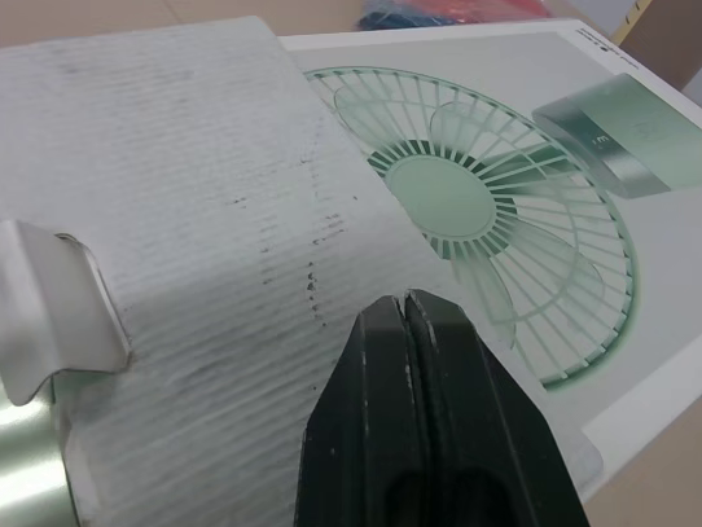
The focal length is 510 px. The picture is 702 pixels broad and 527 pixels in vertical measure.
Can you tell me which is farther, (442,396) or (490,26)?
(490,26)

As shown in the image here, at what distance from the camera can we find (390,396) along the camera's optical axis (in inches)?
2.68

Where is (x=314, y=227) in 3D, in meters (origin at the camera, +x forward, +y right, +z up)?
(0.114, -0.008, 0.008)

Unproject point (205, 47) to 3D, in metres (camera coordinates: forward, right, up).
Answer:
(0.143, -0.041, 0.060)

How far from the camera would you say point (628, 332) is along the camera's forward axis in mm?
116

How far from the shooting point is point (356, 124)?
0.141m

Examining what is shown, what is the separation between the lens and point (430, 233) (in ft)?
0.397

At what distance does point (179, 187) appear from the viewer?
0.113m

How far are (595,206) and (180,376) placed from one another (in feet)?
0.383

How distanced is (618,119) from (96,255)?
6.67 inches

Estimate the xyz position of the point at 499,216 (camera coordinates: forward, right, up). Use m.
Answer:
(0.129, 0.038, 0.012)

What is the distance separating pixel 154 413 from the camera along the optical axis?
0.082 metres

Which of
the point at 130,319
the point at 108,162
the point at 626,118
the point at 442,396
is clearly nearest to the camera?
the point at 442,396

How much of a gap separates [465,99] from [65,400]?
5.33 inches

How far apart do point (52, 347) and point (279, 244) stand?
4.6 cm

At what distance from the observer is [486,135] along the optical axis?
151 millimetres

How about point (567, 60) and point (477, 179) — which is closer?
point (477, 179)

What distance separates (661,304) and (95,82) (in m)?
0.150

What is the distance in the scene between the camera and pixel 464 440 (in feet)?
0.196

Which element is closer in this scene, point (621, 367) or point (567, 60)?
point (621, 367)

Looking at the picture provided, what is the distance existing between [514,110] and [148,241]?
0.393 ft

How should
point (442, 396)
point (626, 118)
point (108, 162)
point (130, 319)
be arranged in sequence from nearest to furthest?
point (442, 396) → point (130, 319) → point (108, 162) → point (626, 118)

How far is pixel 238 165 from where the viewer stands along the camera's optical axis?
0.396 feet
